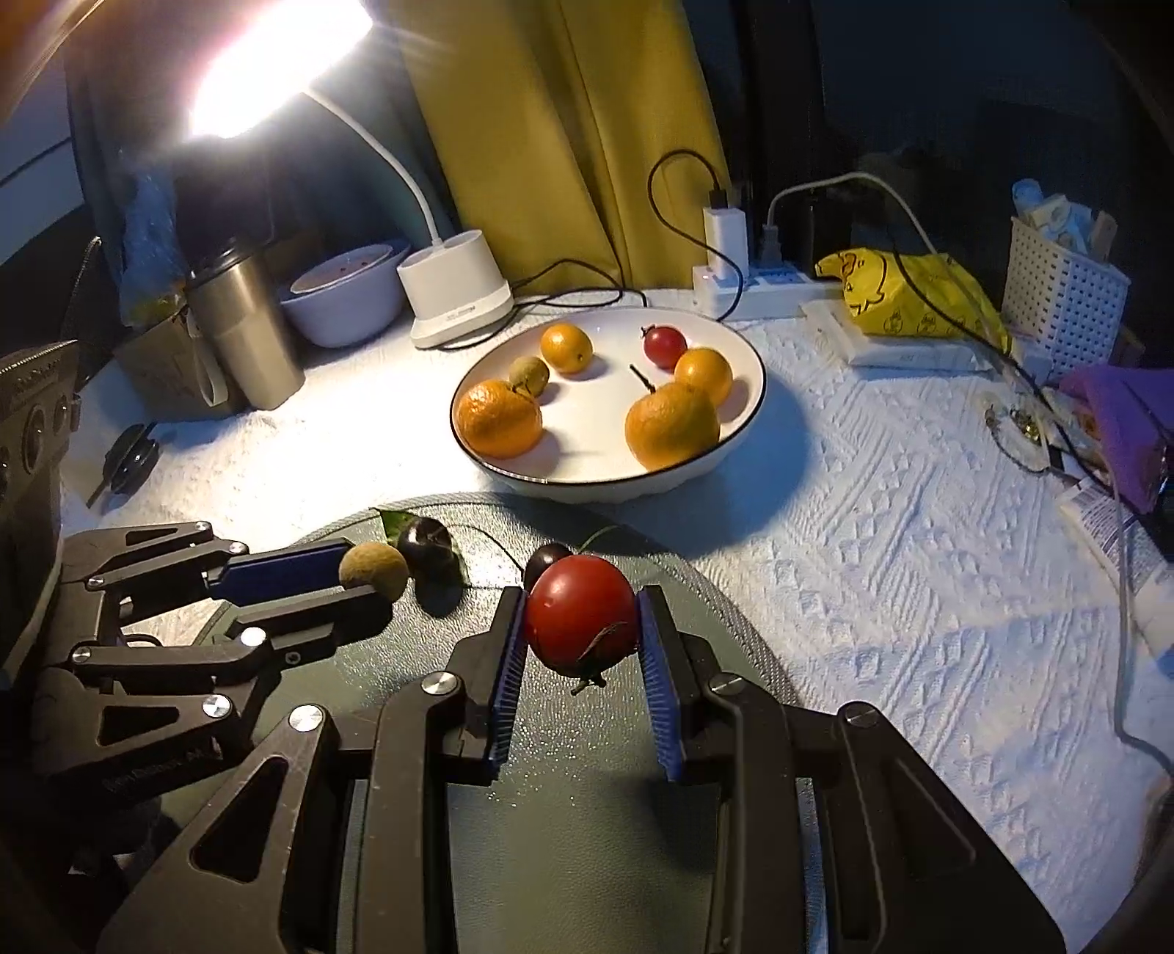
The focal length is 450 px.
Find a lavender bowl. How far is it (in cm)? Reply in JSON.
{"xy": [346, 302], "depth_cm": 35.4}
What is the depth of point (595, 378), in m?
0.275
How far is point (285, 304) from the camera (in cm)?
33.2
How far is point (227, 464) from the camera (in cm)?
30.0
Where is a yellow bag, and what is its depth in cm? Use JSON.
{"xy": [904, 290], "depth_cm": 20.9}
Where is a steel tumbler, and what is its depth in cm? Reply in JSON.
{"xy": [241, 330], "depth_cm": 29.1}
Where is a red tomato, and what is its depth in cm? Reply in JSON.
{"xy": [580, 613], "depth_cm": 10.3}
